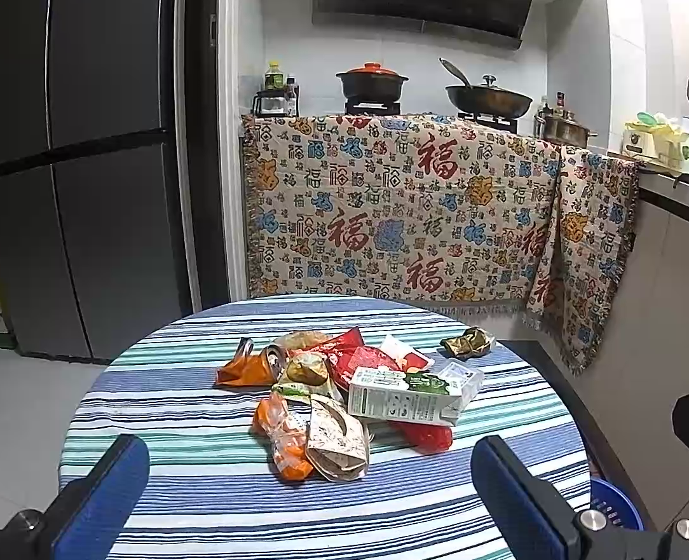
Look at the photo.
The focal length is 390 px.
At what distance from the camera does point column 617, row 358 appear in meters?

0.864

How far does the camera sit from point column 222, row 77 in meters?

0.887

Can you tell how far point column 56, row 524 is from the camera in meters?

0.053

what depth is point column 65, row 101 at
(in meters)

0.868

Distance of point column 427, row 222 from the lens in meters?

1.121

